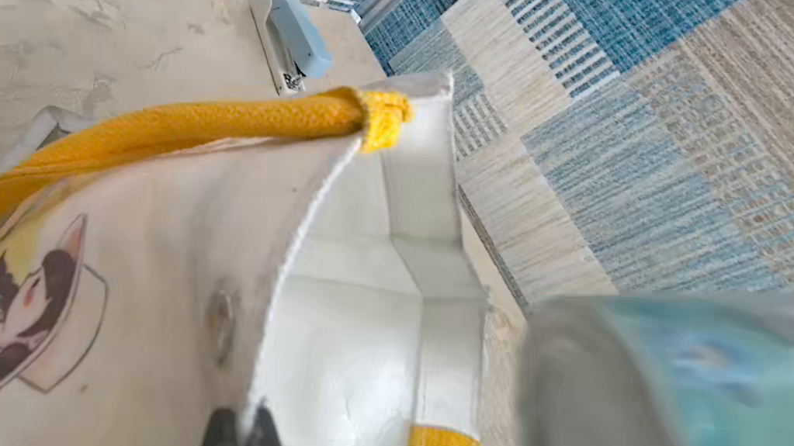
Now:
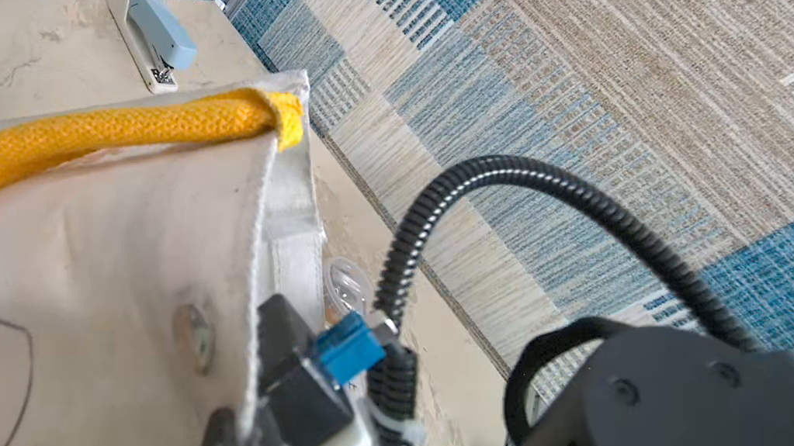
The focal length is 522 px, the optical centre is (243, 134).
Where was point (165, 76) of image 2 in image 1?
[296, 82]
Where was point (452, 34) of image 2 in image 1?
[616, 87]
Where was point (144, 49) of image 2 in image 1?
[279, 52]
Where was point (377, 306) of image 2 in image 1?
moved
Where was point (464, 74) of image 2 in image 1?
[621, 132]
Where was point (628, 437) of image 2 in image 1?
moved
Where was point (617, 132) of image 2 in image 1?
out of view
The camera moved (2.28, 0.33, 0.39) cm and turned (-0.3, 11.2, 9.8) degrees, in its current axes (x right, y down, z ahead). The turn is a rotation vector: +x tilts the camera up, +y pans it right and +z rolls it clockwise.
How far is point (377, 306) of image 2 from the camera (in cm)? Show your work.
Same point in image 1: it moved, so can't triangulate
Depth by eye ≈ 16.1 cm
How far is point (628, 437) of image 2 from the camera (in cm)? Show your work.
Same point in image 1: it moved, so can't triangulate
Depth by eye ≈ 13.4 cm
